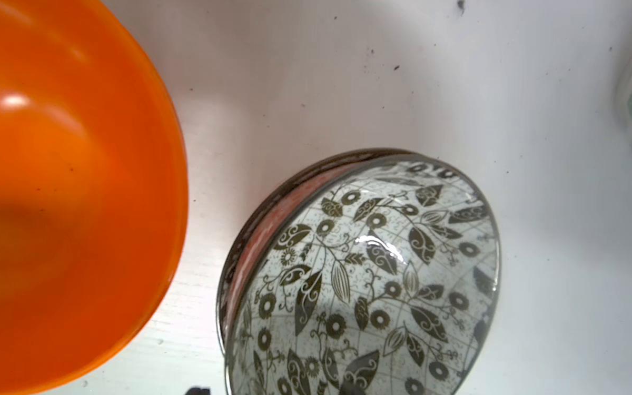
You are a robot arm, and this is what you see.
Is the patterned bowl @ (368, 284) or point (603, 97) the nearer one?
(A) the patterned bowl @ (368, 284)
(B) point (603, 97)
A
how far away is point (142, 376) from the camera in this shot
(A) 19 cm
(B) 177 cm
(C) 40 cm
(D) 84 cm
A
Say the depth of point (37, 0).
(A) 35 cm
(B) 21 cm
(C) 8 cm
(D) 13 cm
C
